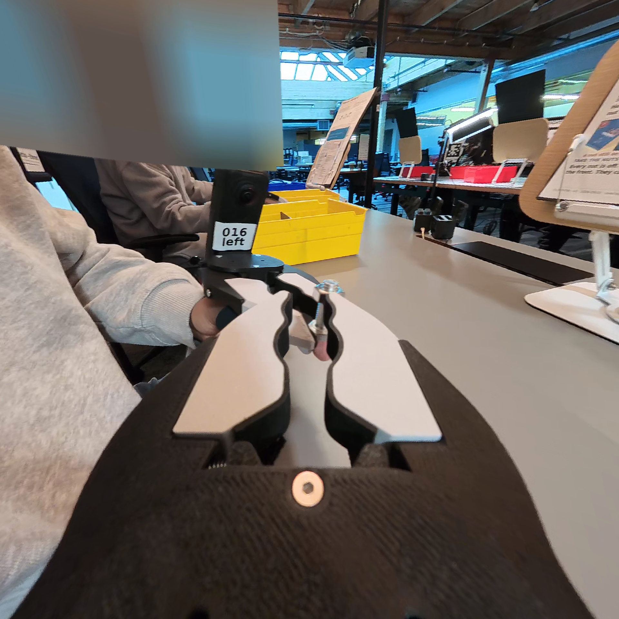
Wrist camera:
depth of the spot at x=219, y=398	72 mm
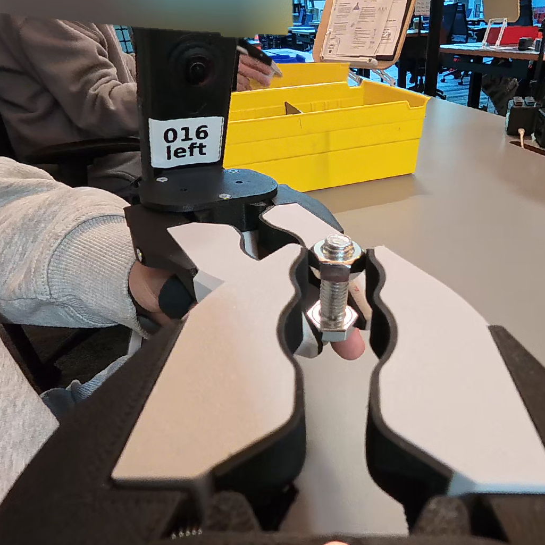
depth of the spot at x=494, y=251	384 mm
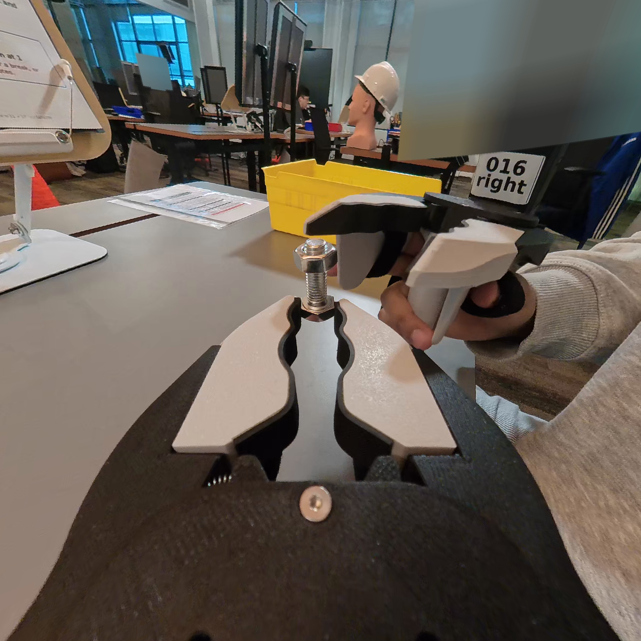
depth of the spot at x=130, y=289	318 mm
